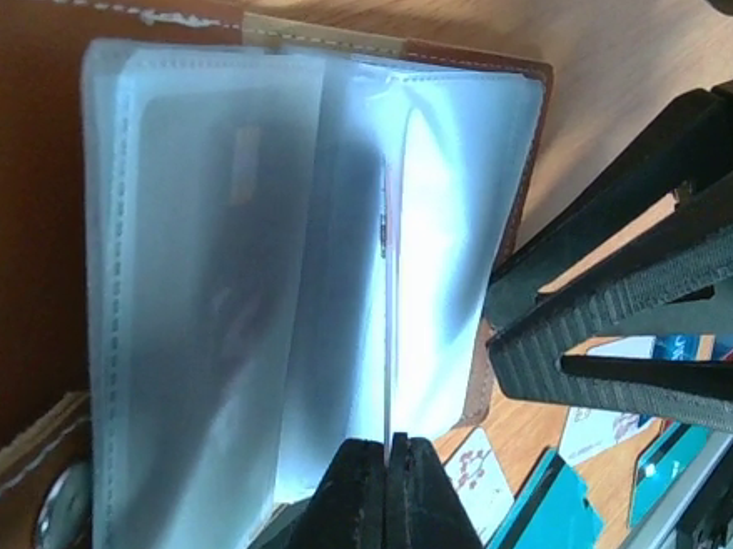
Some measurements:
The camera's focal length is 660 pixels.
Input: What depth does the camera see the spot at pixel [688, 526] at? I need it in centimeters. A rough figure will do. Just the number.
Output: 39
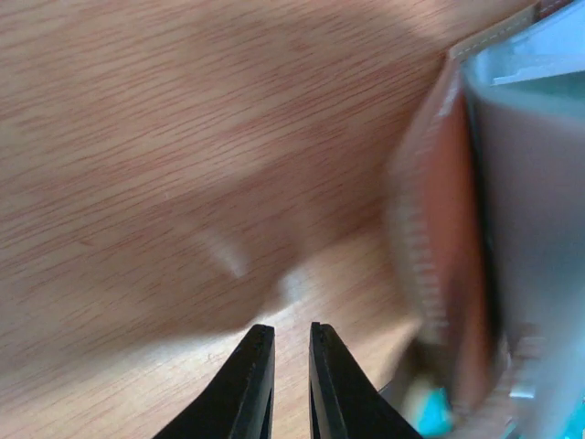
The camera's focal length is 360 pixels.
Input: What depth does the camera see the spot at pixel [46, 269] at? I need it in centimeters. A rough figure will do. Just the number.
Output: 8
